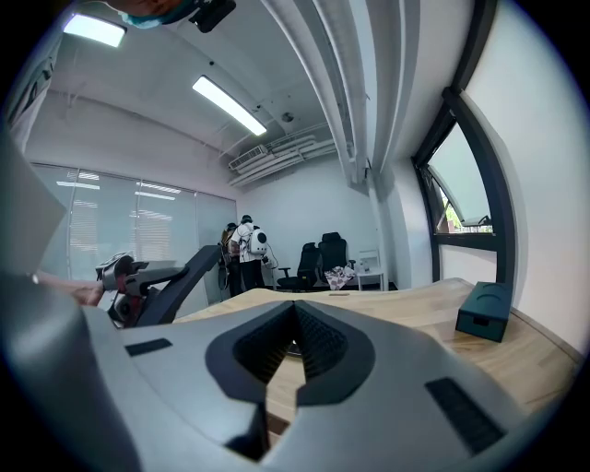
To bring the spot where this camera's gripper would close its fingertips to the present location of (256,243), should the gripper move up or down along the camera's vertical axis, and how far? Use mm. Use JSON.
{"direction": "down", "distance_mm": 122}

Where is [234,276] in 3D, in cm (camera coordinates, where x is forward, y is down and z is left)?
(260.5, 86.4, 121.7)

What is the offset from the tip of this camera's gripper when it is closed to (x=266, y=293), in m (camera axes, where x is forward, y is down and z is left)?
(0.826, 0.376, 0.194)

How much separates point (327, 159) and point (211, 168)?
9.055 ft

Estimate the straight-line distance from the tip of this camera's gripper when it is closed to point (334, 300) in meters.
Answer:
0.666

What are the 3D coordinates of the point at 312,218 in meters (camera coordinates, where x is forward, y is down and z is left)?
(2.870, -0.293, -0.347)

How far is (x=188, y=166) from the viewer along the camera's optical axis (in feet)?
7.943

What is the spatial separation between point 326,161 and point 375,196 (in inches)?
54.93

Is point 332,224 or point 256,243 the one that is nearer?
point 256,243

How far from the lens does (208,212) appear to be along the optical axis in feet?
9.341

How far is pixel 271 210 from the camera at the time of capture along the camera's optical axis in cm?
329.1

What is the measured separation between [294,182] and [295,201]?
443 millimetres

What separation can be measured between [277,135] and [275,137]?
0.087 metres

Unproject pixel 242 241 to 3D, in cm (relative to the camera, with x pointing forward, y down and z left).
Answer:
(232.9, 15.5, 90.8)

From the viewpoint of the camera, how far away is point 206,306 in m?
2.379

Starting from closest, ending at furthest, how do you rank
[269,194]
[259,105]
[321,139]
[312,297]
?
[312,297] → [259,105] → [321,139] → [269,194]

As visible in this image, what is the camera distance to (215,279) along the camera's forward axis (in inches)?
105.27

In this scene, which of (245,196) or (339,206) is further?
(245,196)

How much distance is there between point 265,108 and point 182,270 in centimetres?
272.0

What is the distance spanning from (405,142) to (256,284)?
2828 mm

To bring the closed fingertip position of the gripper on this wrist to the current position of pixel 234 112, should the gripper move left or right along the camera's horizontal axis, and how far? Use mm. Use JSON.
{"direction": "left", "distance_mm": 803}

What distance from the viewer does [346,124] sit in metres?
2.097

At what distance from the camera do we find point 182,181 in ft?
7.640

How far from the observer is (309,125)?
2358 millimetres

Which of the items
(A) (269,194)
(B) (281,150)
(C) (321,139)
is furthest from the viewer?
(A) (269,194)

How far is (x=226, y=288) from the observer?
8.585 feet
